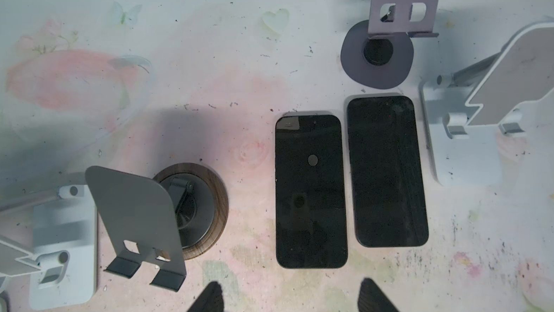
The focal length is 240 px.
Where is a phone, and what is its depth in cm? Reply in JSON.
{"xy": [308, 136], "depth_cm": 26.2}
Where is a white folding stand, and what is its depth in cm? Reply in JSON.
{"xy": [473, 99], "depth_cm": 20.0}
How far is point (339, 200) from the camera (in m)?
0.248
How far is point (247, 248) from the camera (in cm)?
24.7
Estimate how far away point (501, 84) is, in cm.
18.7
